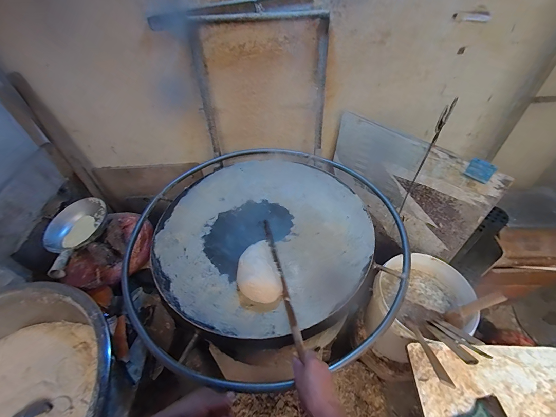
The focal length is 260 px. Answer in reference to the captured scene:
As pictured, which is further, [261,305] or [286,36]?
[286,36]

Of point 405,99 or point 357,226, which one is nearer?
point 357,226

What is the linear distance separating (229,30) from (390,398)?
1.583 m

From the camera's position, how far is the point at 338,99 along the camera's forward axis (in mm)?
991

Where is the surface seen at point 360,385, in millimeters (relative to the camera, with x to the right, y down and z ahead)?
(318, 684, 1010)

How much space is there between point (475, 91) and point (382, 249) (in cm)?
75.1

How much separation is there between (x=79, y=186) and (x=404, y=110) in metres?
1.476

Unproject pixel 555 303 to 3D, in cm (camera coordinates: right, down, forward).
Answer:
(149.7, 51.2, 141.1)

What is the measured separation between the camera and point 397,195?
3.392ft

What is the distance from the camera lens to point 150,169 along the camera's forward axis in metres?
1.293

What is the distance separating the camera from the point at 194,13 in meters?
0.804

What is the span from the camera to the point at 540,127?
110.8 cm

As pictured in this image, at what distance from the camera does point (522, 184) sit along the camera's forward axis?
1380mm

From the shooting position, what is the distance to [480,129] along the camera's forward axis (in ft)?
3.735

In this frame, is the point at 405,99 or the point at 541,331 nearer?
the point at 405,99

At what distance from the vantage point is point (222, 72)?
0.955 meters

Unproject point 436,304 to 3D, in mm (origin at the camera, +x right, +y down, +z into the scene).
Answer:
(518, 314, 855)

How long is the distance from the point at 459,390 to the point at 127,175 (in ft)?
4.867

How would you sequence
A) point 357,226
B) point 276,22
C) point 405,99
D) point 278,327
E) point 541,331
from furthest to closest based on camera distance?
point 541,331 → point 405,99 → point 276,22 → point 357,226 → point 278,327

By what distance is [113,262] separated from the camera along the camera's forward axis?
878 mm

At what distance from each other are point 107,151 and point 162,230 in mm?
660

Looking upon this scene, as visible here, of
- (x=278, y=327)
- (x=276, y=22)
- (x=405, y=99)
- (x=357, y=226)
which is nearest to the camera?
(x=278, y=327)

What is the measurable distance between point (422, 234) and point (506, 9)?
77.9 cm
